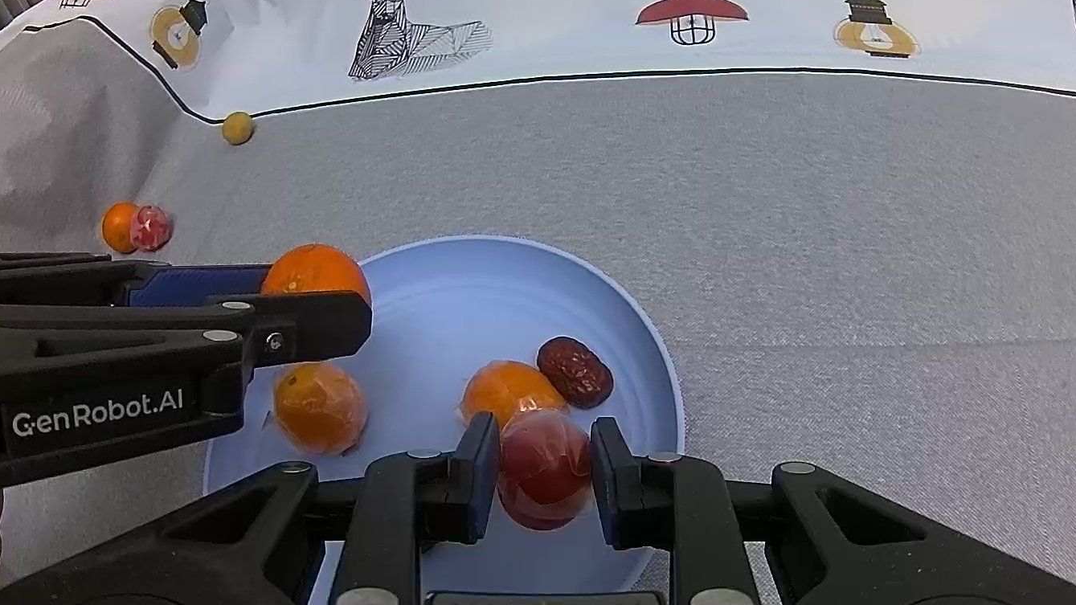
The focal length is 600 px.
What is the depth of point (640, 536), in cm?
9.5
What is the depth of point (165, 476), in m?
0.249
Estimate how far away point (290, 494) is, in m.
0.080
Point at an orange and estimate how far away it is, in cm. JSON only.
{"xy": [315, 269], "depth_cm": 16.8}
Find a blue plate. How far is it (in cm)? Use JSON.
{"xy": [632, 313], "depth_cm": 23.2}
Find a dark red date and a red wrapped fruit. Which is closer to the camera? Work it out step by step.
Dark red date: pixel (574, 371), depth ≈ 22.6 cm
Red wrapped fruit: pixel (544, 466), depth ≈ 13.3 cm
Compare the depths: 13.3 < 22.6
Closer to the camera: red wrapped fruit
